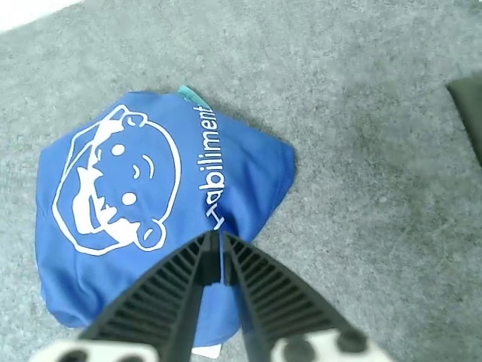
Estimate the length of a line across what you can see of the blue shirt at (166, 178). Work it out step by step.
Actual size ≈ 22.6 cm
Endpoints: (36, 245), (258, 131)
Apparent size = √((258 − 36)² + (245 − 131)²) = 250 px
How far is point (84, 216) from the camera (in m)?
0.29
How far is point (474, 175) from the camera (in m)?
0.28
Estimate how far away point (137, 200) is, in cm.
27.9
